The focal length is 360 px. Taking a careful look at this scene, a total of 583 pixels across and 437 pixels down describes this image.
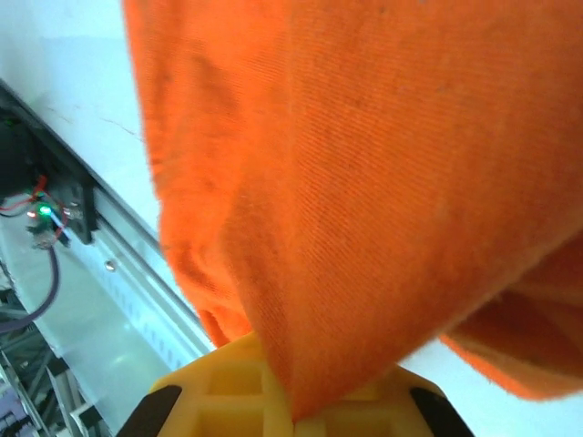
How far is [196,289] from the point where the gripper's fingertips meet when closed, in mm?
86

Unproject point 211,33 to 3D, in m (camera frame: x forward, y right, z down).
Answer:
(0.128, -0.028, -0.067)

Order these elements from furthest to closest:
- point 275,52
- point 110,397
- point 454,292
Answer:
point 110,397, point 275,52, point 454,292

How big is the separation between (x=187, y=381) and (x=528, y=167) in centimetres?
7.4

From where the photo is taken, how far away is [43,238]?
32.1 centimetres

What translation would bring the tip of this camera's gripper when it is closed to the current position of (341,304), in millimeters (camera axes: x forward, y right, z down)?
(-23, 9, -17)

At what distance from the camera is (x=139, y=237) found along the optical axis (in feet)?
0.780

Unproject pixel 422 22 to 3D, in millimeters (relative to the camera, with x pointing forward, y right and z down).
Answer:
(73, 27, -40)

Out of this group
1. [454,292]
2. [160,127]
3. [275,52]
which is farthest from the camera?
[160,127]

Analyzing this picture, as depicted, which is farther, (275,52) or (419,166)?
(275,52)

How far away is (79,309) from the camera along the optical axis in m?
0.429

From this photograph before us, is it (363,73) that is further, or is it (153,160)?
(153,160)

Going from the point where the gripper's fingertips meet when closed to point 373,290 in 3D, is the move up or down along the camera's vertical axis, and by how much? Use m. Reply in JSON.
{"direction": "up", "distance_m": 0.020}

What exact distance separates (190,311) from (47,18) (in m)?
0.199

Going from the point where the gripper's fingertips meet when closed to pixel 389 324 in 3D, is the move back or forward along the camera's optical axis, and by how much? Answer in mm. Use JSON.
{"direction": "back", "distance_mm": 26}

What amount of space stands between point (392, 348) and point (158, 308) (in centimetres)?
22.4

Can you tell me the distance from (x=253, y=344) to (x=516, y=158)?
0.213 feet

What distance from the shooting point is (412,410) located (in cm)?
5.6

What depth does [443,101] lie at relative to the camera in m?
0.070

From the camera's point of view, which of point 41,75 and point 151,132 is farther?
point 41,75

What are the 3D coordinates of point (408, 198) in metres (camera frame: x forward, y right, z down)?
(0.070, 0.023, -0.004)

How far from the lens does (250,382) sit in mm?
72

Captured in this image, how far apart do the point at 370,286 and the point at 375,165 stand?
2.5 cm

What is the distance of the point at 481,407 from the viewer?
109 mm

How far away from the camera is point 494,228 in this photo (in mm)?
67

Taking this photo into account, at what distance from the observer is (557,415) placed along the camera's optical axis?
3.75 inches

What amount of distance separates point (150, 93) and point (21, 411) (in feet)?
9.142
